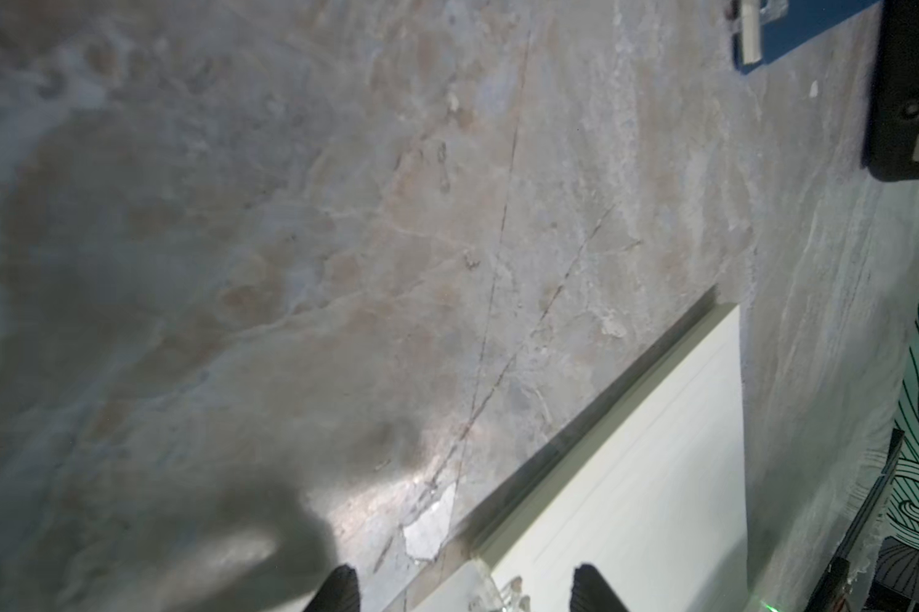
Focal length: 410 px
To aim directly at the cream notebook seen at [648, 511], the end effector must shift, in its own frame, down.
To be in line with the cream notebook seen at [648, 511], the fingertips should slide 8 centimetres right.
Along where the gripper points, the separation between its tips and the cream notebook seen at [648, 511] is 7 centimetres.
